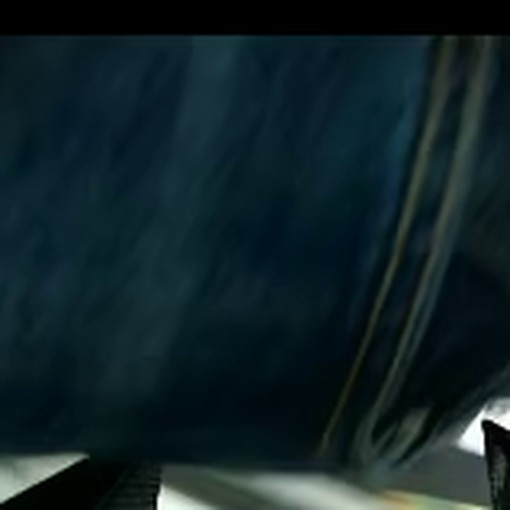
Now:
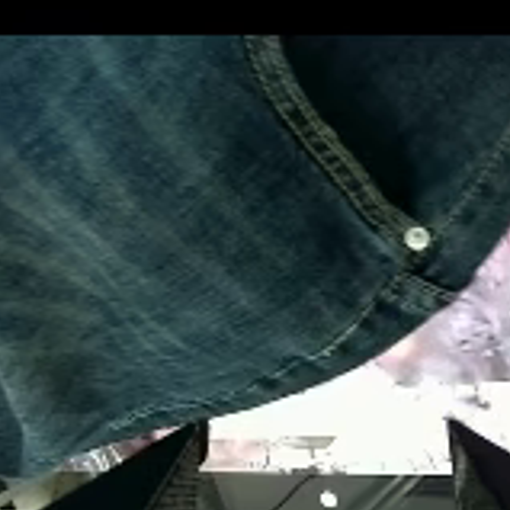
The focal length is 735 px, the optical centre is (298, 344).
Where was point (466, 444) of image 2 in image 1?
on the gripper
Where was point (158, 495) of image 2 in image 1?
on the gripper
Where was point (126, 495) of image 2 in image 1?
on the gripper
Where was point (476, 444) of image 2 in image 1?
on the gripper
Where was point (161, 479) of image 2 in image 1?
on the gripper
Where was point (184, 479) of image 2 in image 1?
on the gripper
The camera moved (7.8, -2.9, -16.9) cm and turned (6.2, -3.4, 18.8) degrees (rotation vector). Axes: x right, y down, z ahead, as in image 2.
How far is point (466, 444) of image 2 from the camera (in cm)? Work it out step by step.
Same point in image 1: it moves with the camera, so can't triangulate
Depth by eye ~ 15.0 cm
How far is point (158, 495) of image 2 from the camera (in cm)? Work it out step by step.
Same point in image 1: it moves with the camera, so can't triangulate
Depth by eye ~ 13.0 cm
